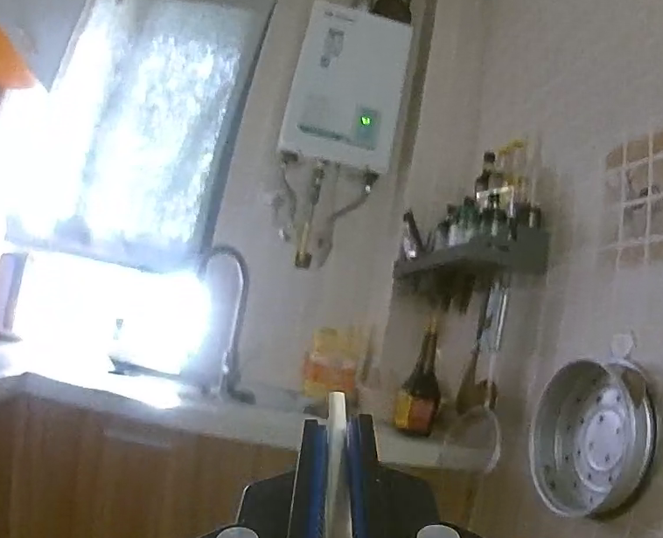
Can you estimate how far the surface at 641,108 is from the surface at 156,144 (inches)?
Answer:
54.2 in
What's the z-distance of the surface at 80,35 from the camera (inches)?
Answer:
63.2 in
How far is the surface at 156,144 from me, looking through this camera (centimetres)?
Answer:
162.8 cm
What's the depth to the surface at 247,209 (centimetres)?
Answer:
166.7 cm
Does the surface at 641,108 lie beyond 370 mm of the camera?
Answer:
Yes
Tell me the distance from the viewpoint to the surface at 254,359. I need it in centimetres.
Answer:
162.3 cm
